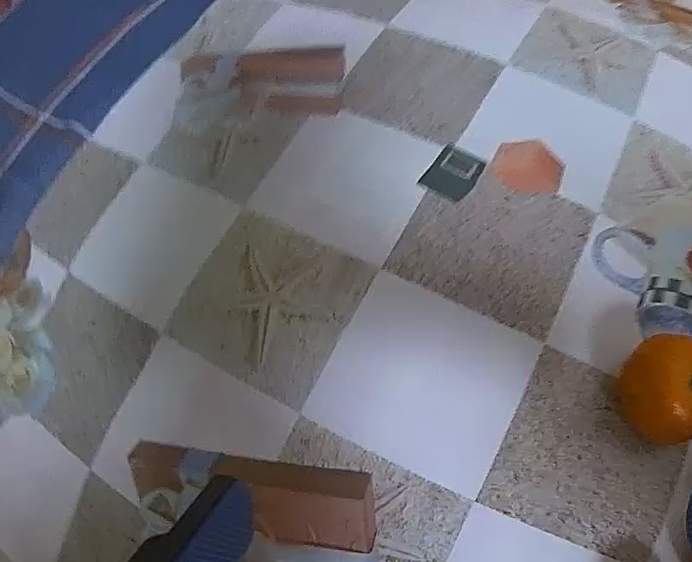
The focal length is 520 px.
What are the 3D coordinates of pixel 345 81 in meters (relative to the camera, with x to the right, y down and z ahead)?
(-0.004, -0.095, 0.239)

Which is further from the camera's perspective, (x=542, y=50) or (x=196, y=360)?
(x=542, y=50)

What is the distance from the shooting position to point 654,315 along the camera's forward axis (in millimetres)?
172

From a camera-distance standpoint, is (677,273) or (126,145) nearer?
(677,273)

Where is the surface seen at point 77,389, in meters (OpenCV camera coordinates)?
(-0.114, 0.041, 0.195)

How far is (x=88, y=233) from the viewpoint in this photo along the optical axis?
0.741 ft

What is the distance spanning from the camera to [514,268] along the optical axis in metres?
0.188

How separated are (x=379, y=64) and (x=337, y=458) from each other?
181 millimetres

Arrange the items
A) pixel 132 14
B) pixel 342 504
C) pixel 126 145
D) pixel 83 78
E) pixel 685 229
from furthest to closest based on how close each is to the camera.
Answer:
1. pixel 132 14
2. pixel 83 78
3. pixel 126 145
4. pixel 685 229
5. pixel 342 504

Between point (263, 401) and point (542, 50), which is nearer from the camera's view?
point (263, 401)

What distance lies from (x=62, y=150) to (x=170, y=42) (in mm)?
87

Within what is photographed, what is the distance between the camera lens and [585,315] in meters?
0.177

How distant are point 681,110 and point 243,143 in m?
0.211

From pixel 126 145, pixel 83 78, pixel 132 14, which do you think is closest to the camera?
pixel 126 145

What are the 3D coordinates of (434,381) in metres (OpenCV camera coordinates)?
(0.030, 0.035, 0.176)

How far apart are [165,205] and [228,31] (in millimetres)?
117

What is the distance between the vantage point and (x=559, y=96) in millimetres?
220

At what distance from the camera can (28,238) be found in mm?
232

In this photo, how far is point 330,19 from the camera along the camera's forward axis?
26.2 centimetres

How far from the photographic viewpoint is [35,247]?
0.752 feet

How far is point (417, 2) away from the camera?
0.260 m

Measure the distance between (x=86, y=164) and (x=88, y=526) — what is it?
0.564ft

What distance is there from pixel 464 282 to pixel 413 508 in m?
0.083
